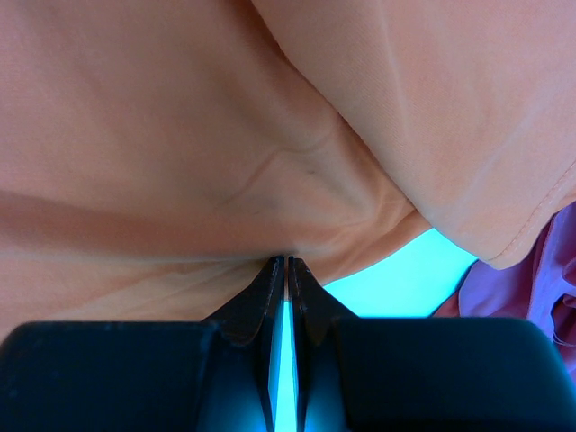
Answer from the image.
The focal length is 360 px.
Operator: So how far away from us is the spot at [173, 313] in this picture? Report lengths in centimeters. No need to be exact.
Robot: 15
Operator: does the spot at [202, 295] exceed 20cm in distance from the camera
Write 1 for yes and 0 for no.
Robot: 0
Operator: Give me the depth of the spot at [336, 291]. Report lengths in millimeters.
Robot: 188
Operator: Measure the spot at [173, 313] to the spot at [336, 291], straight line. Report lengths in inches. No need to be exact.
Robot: 3
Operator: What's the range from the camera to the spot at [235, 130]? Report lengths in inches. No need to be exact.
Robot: 4
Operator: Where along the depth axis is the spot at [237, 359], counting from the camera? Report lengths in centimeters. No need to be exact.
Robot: 5
